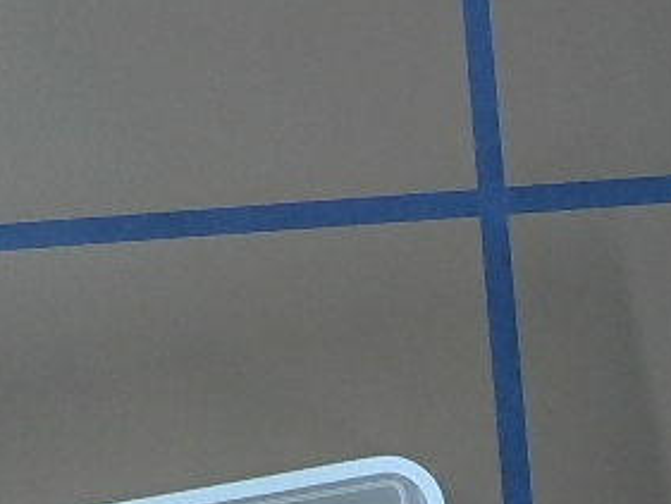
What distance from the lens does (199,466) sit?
0.399m

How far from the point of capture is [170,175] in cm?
41.0

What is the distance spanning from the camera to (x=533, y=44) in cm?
40.1

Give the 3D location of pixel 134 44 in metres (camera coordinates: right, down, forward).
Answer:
(-0.076, -0.078, 0.417)

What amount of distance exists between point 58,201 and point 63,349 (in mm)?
54

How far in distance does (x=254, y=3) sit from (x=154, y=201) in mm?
83

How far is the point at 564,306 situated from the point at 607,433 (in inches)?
1.78

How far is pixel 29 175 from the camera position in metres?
0.416

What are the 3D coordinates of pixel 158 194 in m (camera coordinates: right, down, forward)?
(-0.065, -0.021, 0.410)

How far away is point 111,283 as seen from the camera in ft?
1.341

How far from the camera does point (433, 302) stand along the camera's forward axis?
396 millimetres

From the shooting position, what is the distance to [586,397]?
38.8 centimetres

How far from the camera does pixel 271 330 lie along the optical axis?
0.401m

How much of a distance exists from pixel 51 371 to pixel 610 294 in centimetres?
20.2

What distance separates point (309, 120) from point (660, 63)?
129mm

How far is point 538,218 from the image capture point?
395 millimetres

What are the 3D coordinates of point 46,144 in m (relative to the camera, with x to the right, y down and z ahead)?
(-0.108, -0.040, 0.416)
